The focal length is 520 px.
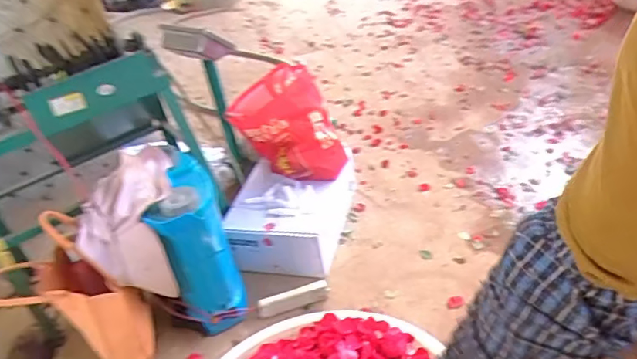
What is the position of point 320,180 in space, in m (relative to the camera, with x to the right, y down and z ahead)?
(0.008, 0.003, 1.790)

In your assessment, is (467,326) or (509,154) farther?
(509,154)

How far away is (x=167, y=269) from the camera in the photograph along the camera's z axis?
1378mm

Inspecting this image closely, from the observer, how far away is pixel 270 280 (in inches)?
65.77

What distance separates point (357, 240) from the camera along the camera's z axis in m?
1.832

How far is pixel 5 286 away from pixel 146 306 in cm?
58.5

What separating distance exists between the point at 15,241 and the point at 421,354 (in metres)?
1.185

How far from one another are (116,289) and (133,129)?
640 mm

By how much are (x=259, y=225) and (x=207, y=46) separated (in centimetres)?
59.8

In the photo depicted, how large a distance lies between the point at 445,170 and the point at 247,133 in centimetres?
83.2

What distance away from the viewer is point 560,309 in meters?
0.373

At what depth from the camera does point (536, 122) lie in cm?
234.7

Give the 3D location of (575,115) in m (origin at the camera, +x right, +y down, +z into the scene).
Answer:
(1.148, -0.286, 2.348)

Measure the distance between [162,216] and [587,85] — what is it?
2.208 metres

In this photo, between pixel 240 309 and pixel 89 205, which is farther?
pixel 240 309

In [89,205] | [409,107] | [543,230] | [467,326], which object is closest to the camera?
[543,230]

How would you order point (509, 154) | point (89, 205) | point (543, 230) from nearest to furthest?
point (543, 230) → point (89, 205) → point (509, 154)

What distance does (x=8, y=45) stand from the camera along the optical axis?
1.806 m

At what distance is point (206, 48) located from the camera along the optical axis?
1701 mm

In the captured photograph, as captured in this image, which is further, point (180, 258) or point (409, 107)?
point (409, 107)

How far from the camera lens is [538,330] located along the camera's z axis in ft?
1.285

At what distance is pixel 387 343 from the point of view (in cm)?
100.2

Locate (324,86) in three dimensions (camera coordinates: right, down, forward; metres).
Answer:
(0.034, -0.507, 2.856)
